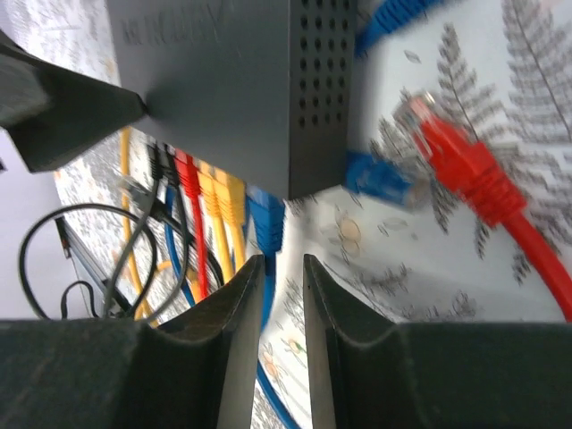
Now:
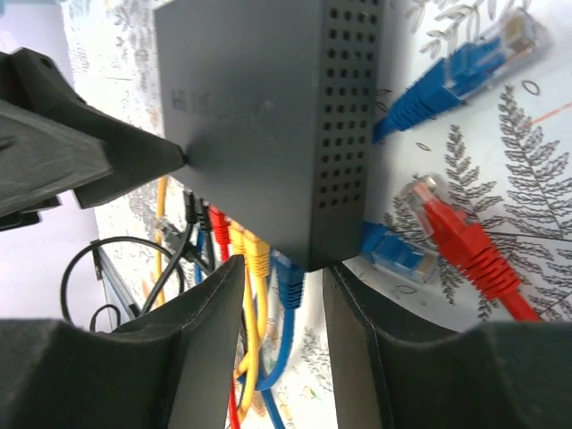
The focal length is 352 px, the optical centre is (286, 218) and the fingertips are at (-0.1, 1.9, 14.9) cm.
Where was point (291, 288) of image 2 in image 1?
[270, 230]
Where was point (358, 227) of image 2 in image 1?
[342, 153]
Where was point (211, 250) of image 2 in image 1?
[181, 207]
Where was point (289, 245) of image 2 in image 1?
[266, 175]
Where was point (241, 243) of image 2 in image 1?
[212, 189]
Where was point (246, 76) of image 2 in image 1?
out of view
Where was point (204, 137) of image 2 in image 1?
[163, 75]
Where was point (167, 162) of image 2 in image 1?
[125, 112]
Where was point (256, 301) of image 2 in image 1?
[234, 255]
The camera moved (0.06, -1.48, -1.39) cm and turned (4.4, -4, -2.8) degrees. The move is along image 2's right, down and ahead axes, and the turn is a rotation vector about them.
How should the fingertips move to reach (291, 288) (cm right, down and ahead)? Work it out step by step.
Match in image 1: (270, 230)
Lens distortion: small
Without the rotation = (270, 230) rotated by (-4.4, 4, 2.8) degrees = (293, 257)
Parallax in y = 257 - 288 = -31 px
Pixels from centre = 257 - 218 = 39 px
Depth = (focal length * move down - pixels from centre * move ahead) / parallax = (352 * (-1.48) - 39 * (-1.39)) / (-31) = (-520.96 - (-54.21)) / (-31) = -466.75 / (-31) = 15.1 cm
Right of the camera = (x - centre x) * depth / focal length = (291 - 286) * 15.1 / 352 = 0.2 cm
Down from the camera = (y - centre y) * depth / focal length = (288 - 218) * 15.1 / 352 = 3.0 cm
From the fingertips = (right, down, depth) - fingertips = (0.2, 3.0, 15.1) - (-0.1, 1.9, 14.9) = (0.3, 1.1, 0.2) cm
Is that point where the fingertips would close? yes
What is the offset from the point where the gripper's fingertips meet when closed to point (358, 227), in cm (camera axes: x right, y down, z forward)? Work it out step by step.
Match in image 1: (342, 153)
Lens distortion: small
Without the rotation = (342, 153) rotated by (-4.4, 4, 2.8) degrees = (369, 183)
Parallax in y = 183 - 227 = -44 px
Pixels from centre = 183 - 218 = -35 px
Depth = (focal length * move down - pixels from centre * move ahead) / parallax = (352 * (-1.48) - (-35) * (-1.39)) / (-44) = (-520.96 - 48.65) / (-44) = -569.61 / (-44) = 12.9 cm
Right of the camera = (x - centre x) * depth / focal length = (358 - 286) * 12.9 / 352 = 2.6 cm
Down from the camera = (y - centre y) * depth / focal length = (227 - 218) * 12.9 / 352 = 0.3 cm
From the fingertips = (right, down, depth) - fingertips = (2.6, 0.3, 12.9) - (-0.1, 1.9, 14.9) = (2.7, -1.6, -2.0) cm
Is that point where the fingertips would close? no
